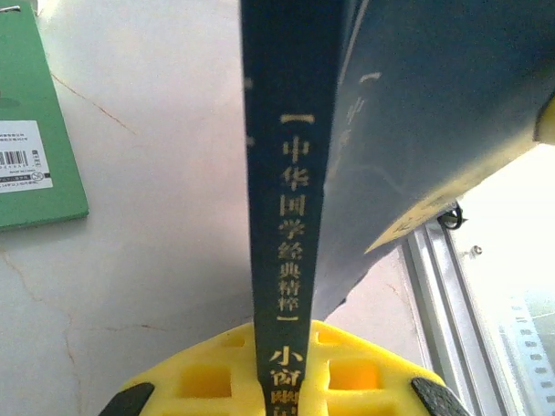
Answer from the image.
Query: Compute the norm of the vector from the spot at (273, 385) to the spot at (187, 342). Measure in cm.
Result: approx. 13.6 centimeters
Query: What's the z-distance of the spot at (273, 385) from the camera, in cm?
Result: approx. 6.6 centimeters
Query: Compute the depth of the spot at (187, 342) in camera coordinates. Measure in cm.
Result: approx. 18.8 centimeters
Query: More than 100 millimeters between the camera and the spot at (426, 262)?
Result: yes
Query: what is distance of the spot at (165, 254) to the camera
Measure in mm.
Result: approx. 204 millimeters
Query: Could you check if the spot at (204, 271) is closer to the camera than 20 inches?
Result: yes
